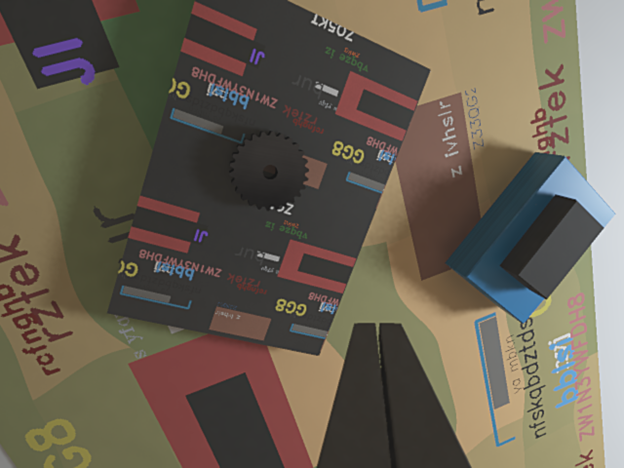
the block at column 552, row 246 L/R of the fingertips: right
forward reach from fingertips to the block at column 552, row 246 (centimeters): 11.1
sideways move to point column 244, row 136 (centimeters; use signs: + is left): +5.9
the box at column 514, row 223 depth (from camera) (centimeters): 25.1
